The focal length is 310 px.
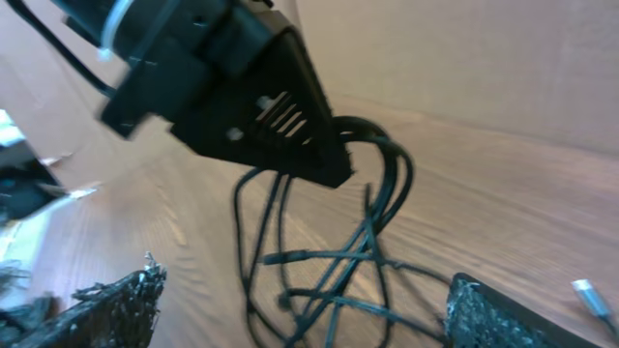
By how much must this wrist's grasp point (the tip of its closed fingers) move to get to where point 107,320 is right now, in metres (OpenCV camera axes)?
(-0.043, -0.003, -0.027)

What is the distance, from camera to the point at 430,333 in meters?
0.29

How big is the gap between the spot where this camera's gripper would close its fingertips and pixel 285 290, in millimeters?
292

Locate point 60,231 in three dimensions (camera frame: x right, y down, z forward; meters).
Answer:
(-0.548, 0.131, 0.691)

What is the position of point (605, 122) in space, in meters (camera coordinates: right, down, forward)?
(0.399, -0.068, 0.415)

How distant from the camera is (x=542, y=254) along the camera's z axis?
1.089ft

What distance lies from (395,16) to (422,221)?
0.43 metres

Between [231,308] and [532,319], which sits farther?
[231,308]

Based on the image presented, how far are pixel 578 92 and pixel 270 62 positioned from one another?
1.631 feet

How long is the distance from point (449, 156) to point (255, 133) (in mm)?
459

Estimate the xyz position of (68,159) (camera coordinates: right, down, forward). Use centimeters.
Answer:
(-60.6, -3.5, 78.9)

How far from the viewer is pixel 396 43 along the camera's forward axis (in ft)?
2.15

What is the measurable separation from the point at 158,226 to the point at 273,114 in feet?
1.76

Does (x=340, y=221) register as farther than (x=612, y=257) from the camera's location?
Yes

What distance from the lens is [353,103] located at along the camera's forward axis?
0.83 meters

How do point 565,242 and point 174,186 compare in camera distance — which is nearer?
point 565,242

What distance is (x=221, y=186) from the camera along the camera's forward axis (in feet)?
2.15

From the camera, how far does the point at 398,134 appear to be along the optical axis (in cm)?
62.6

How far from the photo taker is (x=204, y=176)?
715 millimetres

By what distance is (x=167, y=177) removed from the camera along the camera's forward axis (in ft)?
2.52

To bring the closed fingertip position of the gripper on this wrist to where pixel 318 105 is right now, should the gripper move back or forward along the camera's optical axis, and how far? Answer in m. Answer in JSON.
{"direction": "forward", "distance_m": 0.043}

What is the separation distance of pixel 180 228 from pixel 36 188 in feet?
11.29

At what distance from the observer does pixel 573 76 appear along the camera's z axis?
0.42 metres

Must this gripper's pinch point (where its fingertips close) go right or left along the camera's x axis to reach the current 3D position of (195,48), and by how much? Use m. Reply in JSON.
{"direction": "left", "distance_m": 0.034}

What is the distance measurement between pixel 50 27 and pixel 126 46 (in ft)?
2.64

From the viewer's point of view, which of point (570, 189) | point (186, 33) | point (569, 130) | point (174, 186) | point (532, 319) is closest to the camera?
point (532, 319)

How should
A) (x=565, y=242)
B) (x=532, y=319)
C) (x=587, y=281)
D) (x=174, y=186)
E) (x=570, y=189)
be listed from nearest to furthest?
(x=532, y=319) < (x=587, y=281) < (x=565, y=242) < (x=570, y=189) < (x=174, y=186)
